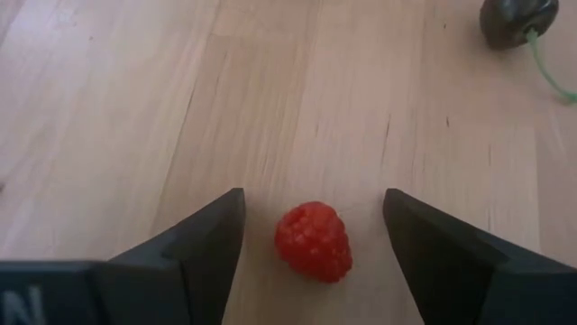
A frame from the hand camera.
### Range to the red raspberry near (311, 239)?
92 mm or so.

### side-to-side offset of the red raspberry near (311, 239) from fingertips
Looks like 3 mm left.

